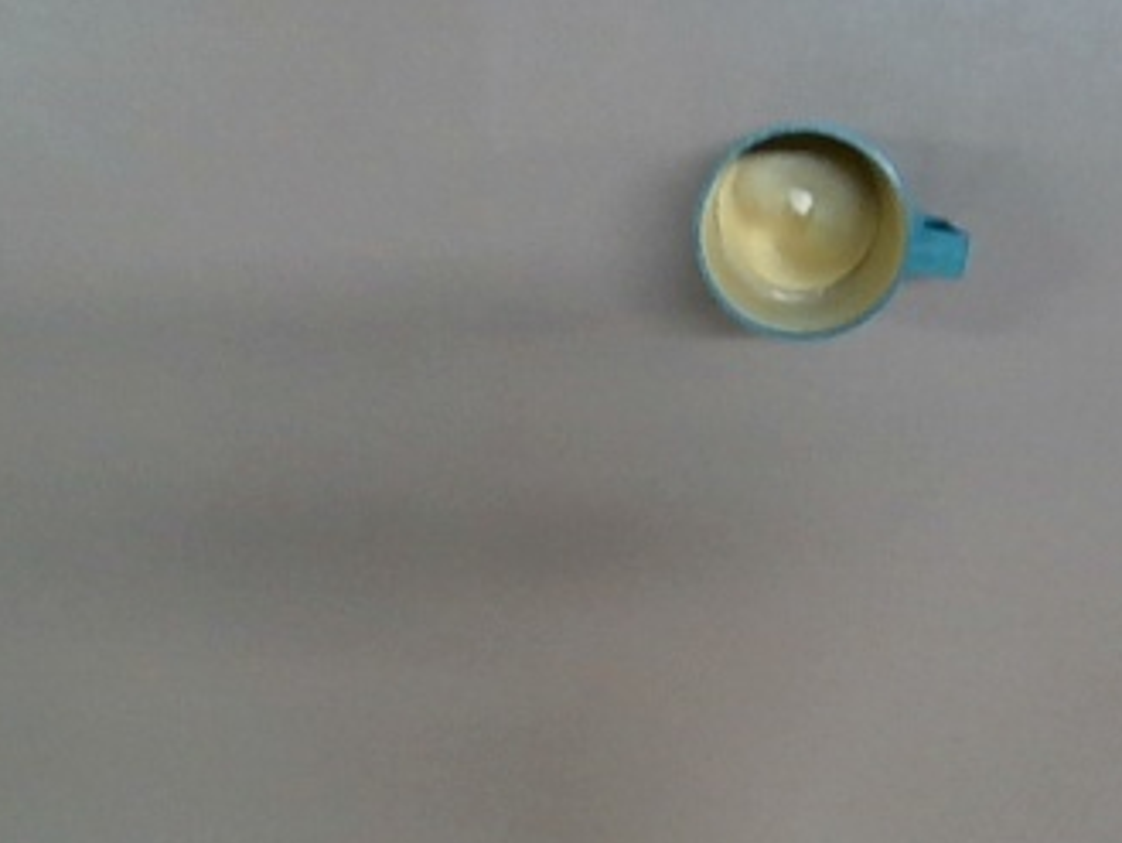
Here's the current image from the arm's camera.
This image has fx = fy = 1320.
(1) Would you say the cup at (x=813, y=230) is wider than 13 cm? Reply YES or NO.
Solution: NO
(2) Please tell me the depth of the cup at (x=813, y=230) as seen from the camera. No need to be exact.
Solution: About 59 cm from the camera.
